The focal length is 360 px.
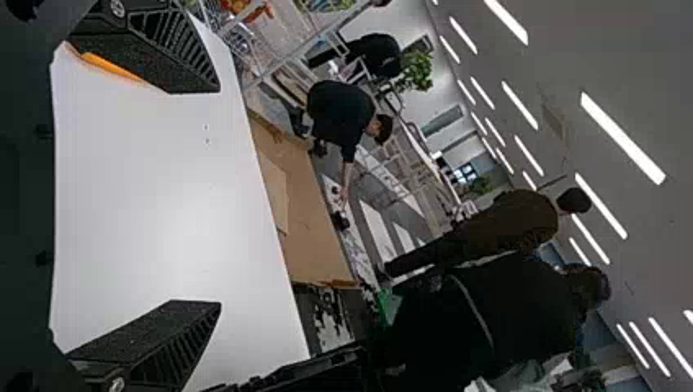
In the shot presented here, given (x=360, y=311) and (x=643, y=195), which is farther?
(x=643, y=195)

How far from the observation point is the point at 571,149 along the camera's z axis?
218.28 inches

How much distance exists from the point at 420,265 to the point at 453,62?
15.564ft

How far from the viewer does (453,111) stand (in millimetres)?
6915

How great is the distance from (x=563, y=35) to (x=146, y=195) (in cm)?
454.5

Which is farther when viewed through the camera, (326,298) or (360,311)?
(360,311)

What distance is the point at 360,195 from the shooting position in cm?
406.7

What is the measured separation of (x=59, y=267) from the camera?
0.326m

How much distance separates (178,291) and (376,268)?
2948mm

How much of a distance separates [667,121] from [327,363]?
3804mm

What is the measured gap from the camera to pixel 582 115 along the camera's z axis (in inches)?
175.38

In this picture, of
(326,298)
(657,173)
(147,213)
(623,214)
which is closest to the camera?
(147,213)

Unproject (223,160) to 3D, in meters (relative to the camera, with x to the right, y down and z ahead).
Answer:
(-0.235, -0.062, 0.647)

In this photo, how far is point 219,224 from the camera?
0.551 metres

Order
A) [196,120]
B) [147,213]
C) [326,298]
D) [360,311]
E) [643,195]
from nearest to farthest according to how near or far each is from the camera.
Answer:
[147,213], [196,120], [326,298], [360,311], [643,195]

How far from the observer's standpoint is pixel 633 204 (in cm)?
454.3

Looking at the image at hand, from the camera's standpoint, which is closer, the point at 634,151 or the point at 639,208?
the point at 634,151

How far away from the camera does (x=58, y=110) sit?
0.410 metres

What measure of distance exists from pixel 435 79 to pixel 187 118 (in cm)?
669.4

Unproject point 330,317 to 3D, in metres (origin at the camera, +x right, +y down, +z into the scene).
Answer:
(-0.129, 0.755, 2.170)

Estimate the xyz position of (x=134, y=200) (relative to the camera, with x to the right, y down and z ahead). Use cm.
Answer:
(-26.9, 0.7, 43.6)

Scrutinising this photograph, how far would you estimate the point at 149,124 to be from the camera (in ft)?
1.738

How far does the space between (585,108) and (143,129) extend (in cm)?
482.3
